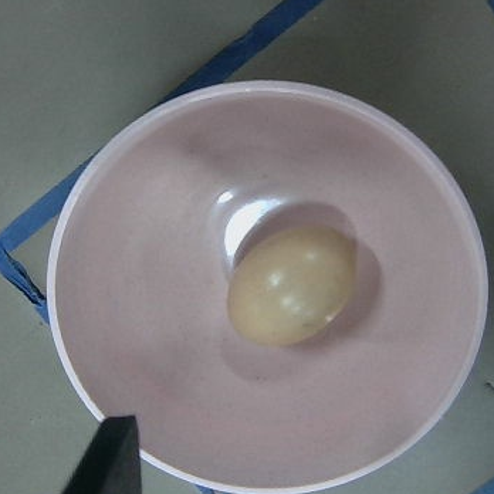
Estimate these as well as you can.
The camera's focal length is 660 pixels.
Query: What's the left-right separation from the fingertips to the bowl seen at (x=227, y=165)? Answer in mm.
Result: 36 millimetres left
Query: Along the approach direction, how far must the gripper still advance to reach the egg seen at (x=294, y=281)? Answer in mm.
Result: 93 millimetres
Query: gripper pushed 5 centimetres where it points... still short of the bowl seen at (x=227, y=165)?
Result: yes
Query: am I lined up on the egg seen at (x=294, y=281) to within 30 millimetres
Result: yes
